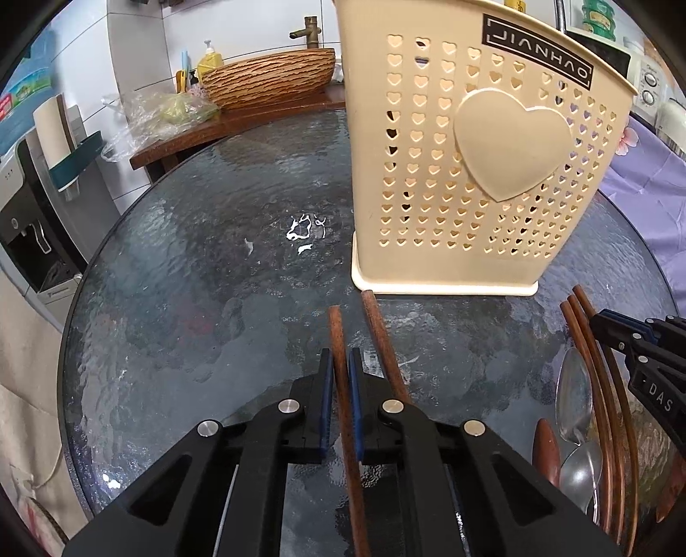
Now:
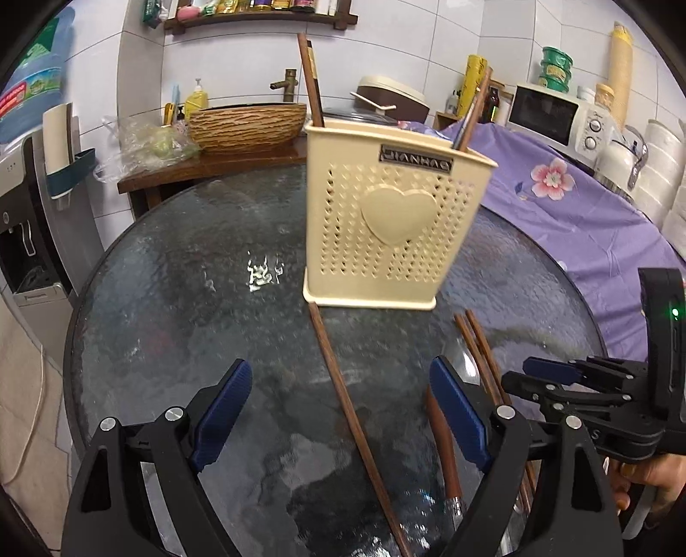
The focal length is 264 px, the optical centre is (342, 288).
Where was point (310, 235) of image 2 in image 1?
[358, 180]
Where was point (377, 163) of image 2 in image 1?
[480, 46]
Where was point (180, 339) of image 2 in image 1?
[173, 357]
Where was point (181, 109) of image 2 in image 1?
[194, 74]
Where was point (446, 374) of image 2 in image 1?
on the gripper
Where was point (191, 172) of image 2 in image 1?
[209, 132]
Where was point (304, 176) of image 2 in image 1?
[341, 120]
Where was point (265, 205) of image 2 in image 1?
[294, 154]
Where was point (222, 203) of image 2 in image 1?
[241, 158]
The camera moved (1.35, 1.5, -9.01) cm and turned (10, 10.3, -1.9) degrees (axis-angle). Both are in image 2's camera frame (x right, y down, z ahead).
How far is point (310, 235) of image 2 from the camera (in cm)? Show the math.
Match in image 1: (358, 180)
Lens distortion: too large to triangulate
Estimated depth: about 19.9 cm
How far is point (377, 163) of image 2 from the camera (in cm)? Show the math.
Match in image 1: (480, 46)
Lens distortion: too large to triangulate
Estimated depth: about 15.8 cm
